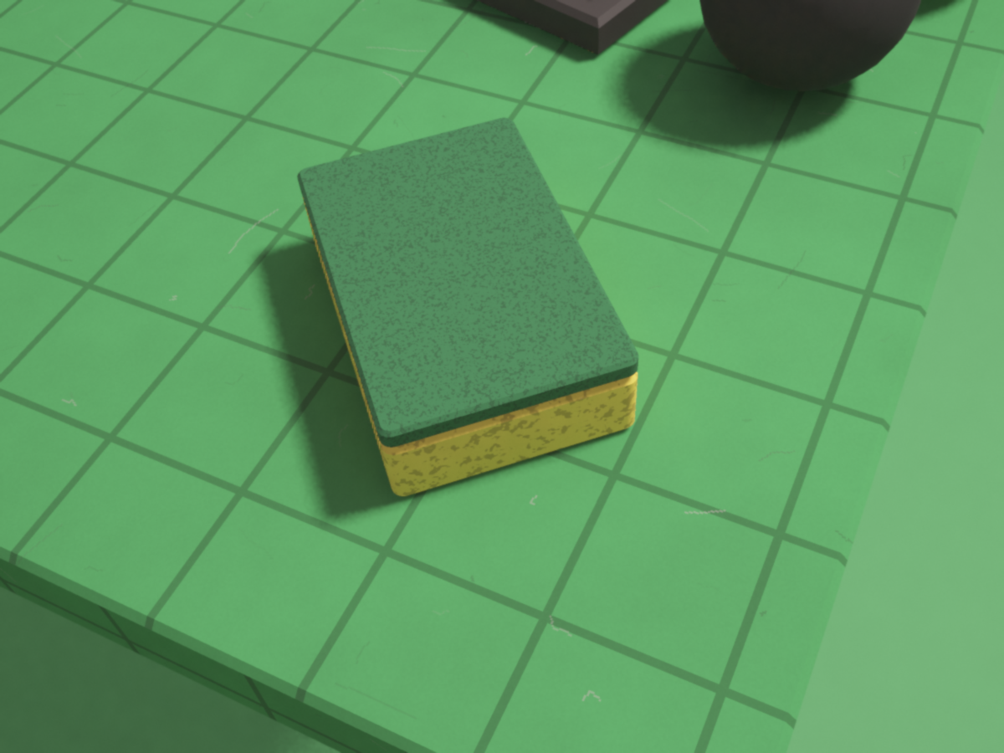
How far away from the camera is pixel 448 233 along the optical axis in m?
0.275

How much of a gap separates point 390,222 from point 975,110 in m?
0.190

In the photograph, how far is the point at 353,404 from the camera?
27.8cm

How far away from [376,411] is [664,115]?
0.158 metres

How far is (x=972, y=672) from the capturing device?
45.57 inches

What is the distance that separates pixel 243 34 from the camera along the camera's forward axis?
0.384 meters

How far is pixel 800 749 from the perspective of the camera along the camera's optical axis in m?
1.118

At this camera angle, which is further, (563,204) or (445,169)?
(563,204)

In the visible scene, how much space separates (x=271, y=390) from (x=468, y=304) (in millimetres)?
61

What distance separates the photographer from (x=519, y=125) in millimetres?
344

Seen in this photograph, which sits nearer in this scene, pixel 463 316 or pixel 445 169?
pixel 463 316

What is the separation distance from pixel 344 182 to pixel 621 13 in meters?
0.128

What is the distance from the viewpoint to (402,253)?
272 millimetres

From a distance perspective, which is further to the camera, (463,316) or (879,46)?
(879,46)

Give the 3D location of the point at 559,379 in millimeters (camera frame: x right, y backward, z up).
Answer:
(13, -244, -1)

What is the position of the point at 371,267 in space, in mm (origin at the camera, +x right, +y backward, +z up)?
(-33, -269, 27)

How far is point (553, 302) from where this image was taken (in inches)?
10.18

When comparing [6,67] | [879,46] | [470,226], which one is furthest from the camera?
[6,67]

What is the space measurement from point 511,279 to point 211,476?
89 mm

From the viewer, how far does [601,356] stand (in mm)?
247

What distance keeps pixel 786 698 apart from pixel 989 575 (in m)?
1.131

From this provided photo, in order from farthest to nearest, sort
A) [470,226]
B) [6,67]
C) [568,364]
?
[6,67] > [470,226] > [568,364]

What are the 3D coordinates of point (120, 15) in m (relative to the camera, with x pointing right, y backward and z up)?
(-0.141, -0.396, 0.133)
